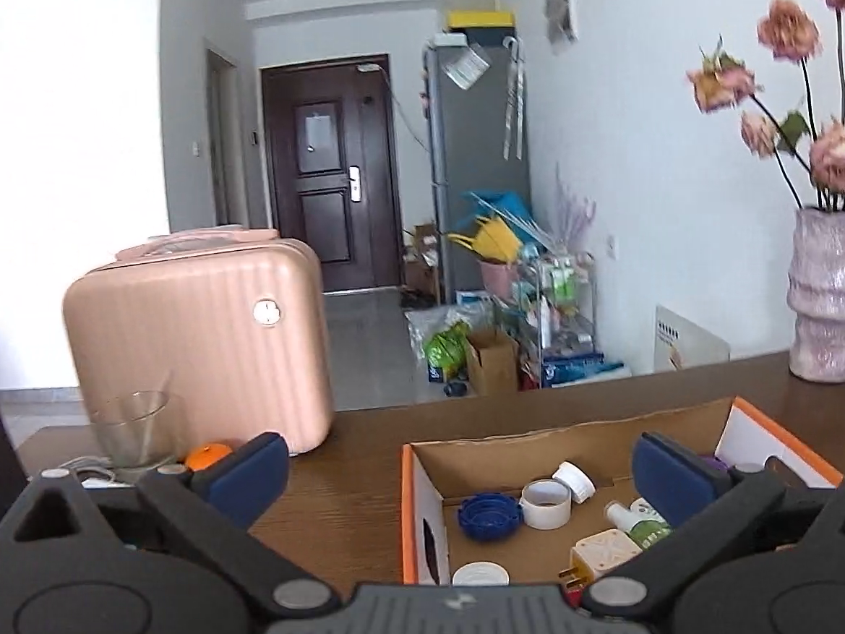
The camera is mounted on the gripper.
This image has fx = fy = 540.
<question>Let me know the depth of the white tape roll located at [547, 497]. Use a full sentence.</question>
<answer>From where the picture was taken, the white tape roll located at [547, 497] is about 455 millimetres away.</answer>
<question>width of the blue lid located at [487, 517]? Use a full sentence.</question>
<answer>For the blue lid located at [487, 517], the width is 53 millimetres.</answer>
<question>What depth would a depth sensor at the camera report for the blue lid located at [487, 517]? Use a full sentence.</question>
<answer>Along the camera's viewing axis, the blue lid located at [487, 517] is 427 millimetres out.</answer>
